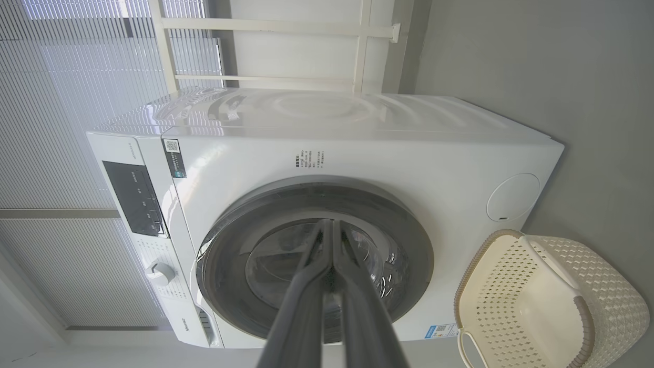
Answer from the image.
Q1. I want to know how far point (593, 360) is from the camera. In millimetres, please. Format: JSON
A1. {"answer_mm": 277}

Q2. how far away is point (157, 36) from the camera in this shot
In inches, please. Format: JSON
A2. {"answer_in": 37}

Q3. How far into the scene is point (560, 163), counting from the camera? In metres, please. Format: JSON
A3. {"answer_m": 0.45}

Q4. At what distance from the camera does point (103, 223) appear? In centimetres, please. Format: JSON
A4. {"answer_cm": 136}

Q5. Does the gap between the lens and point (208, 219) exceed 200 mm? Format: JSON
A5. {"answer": true}

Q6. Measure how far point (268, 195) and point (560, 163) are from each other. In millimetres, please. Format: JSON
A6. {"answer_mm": 515}

